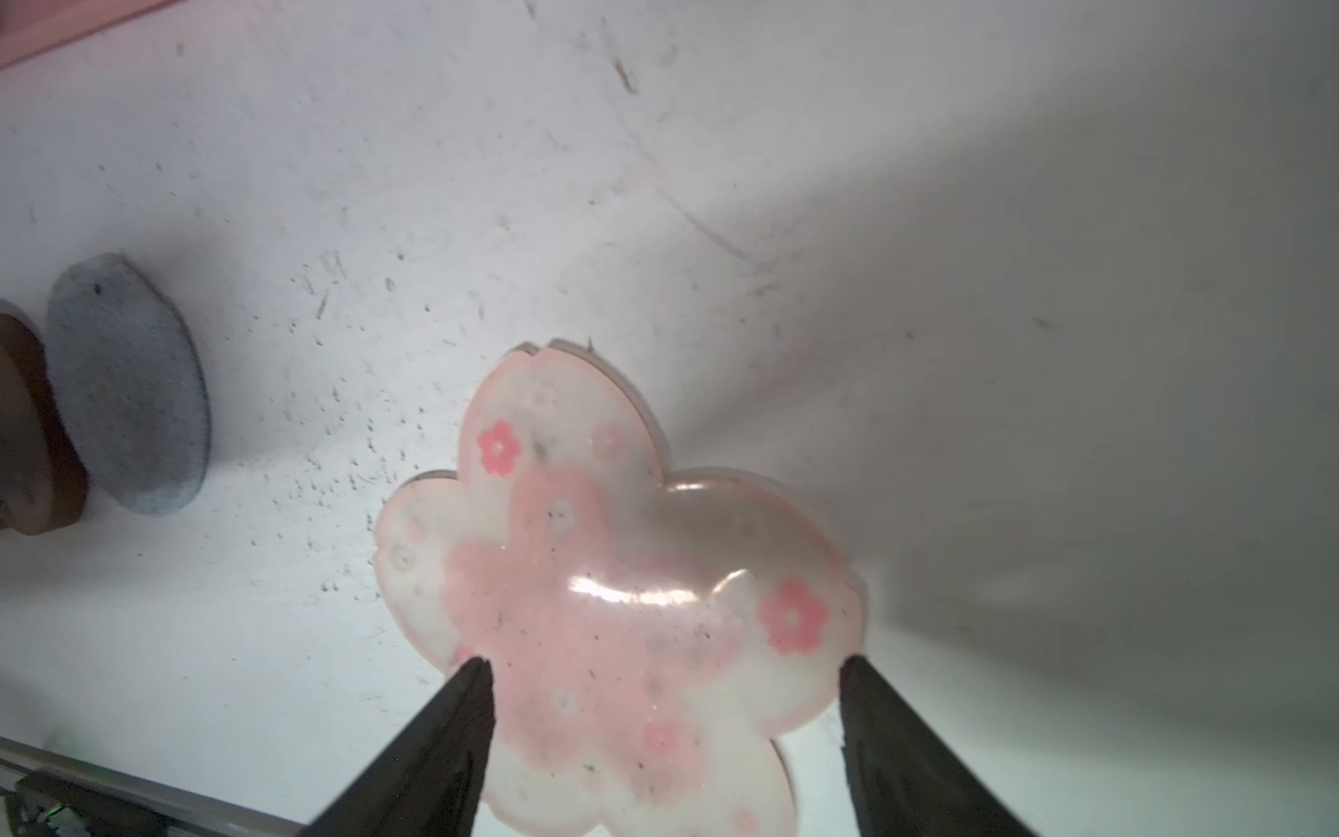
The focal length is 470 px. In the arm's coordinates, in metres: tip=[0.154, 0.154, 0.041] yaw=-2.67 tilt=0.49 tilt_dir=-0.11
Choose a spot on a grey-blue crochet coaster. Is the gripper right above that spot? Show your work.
Grey-blue crochet coaster: pixel (123, 364)
Going straight down, the gripper lands at: (709, 599)
Offset right in the image: about -0.250 m
Offset up in the image: about 0.047 m
Image right, in the arm's axes = (cos(yaw), sin(yaw)) = (cos(-2.67), sin(-2.67)) = (-0.891, -0.454)
Image up, in the arm's axes = (-sin(yaw), cos(yaw)) = (0.454, -0.891)
Move = offset right * image right + offset up * image up = -0.250 * (-0.891, -0.454) + 0.047 * (0.454, -0.891) = (0.244, 0.072) m
Goal = tip + move = (0.154, 0.154) + (0.244, 0.072) = (0.398, 0.226) m
Length of the move = sqrt(0.244^2 + 0.072^2) = 0.254 m
Lined up (within 0.02 m)? 0.254 >= 0.02, so no
